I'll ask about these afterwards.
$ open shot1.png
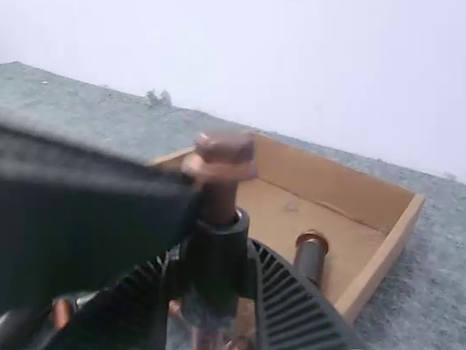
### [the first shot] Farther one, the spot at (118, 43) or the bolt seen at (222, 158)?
The spot at (118, 43)

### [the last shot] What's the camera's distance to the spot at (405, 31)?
38.7 cm

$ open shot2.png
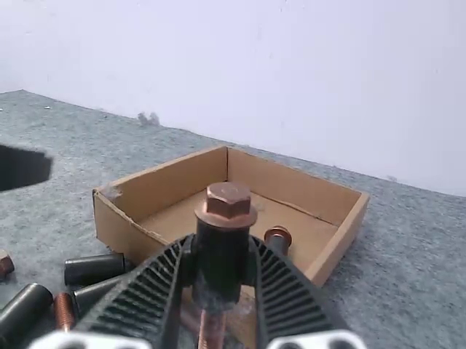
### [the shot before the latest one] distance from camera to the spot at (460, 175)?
42.1 cm

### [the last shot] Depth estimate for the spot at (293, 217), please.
31.6 cm

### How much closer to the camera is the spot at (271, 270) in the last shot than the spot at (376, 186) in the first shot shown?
19.5 cm

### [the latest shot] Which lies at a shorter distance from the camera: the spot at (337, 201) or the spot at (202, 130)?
The spot at (337, 201)

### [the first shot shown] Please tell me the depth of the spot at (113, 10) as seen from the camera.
53.5 cm

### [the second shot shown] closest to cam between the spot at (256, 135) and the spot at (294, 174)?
The spot at (294, 174)

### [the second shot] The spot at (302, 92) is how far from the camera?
44.1 cm

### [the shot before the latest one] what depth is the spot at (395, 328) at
23.0 cm

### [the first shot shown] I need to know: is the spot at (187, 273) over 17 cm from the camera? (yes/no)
No

